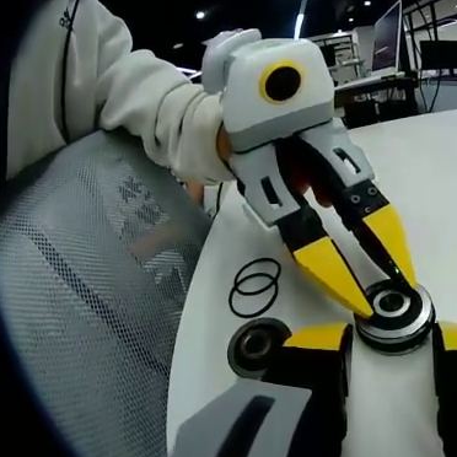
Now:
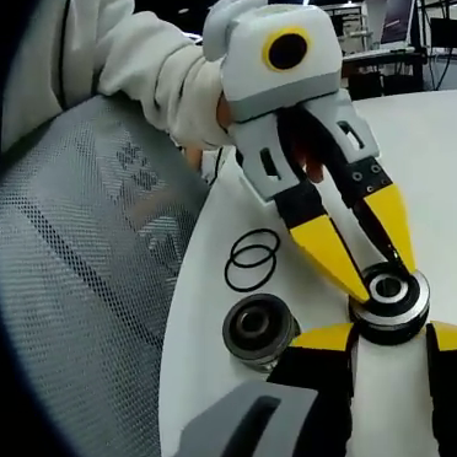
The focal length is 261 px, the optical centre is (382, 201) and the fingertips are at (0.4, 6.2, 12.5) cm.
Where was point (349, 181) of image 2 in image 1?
[348, 204]
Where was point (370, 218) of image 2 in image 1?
[370, 237]
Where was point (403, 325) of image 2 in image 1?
[408, 337]
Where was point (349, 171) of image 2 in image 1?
[347, 195]
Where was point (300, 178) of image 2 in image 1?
[300, 204]
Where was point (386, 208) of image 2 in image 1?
[385, 227]
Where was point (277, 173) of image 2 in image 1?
[278, 200]
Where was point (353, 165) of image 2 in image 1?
[350, 189]
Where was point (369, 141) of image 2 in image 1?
[364, 166]
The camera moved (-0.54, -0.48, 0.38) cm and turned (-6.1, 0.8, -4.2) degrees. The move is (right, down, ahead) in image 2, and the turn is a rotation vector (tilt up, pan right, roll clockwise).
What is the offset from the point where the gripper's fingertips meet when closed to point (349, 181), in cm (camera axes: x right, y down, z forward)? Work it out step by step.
Same point in image 1: (348, 204)
Lens distortion: small
Corrected for the turn = (348, 204) rotated by (6.1, -0.8, 4.2) degrees = (345, 173)
Disparity in y = 173 - 181 = -8 px, too small to triangulate
Depth ≈ 14.3 cm
Right of the camera = (x - centre x) · depth / focal length = (349 - 382) · 14.3 / 261 = -1.8 cm
Down from the camera = (y - centre y) · depth / focal length = (181 - 201) · 14.3 / 261 = -1.1 cm
From the fingertips = (right, down, depth) - fingertips = (-1.8, -1.1, 14.3) - (0.4, 6.2, 12.5) = (-2.2, -7.3, 1.8) cm
Between the fingers? no
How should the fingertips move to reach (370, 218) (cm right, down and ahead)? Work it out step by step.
Same point in image 1: (370, 237)
Lens distortion: too large to triangulate
Depth ≈ 14.2 cm
Right of the camera = (x - centre x) · depth / focal length = (370 - 382) · 14.2 / 261 = -0.7 cm
Down from the camera = (y - centre y) · depth / focal length = (218 - 201) · 14.2 / 261 = 0.9 cm
From the fingertips = (right, down, depth) - fingertips = (-0.7, 0.9, 14.2) - (0.4, 6.2, 12.5) = (-1.1, -5.3, 1.7) cm
Between the fingers? no
